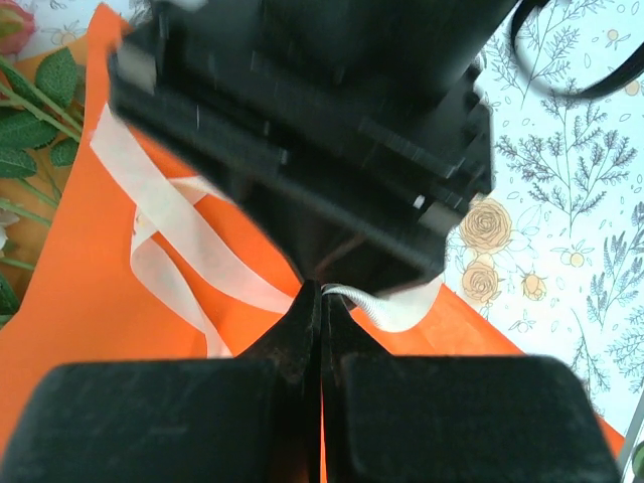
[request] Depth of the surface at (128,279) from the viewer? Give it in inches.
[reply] I'd say 9 in.
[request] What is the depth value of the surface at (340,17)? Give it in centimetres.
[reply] Roughly 8 cm from the viewpoint.
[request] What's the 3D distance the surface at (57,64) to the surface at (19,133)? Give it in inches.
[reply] Just about 2 in.
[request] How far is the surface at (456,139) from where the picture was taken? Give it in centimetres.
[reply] It's about 10 cm away.
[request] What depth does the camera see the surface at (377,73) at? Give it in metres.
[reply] Depth: 0.09 m.
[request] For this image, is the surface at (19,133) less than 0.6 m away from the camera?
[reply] Yes
